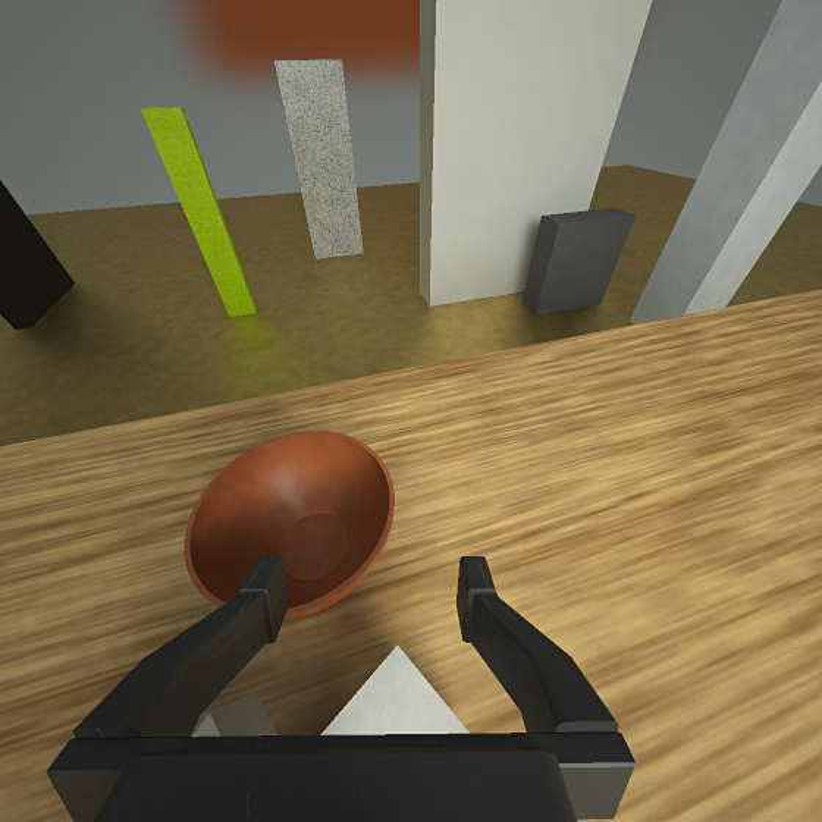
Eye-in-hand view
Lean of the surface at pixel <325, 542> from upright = 90°
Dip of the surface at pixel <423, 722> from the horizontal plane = 0°
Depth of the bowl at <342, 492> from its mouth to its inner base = 0.052 m
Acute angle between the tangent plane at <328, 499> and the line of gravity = 47°
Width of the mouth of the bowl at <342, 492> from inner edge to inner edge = 0.111 m
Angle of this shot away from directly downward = 46°
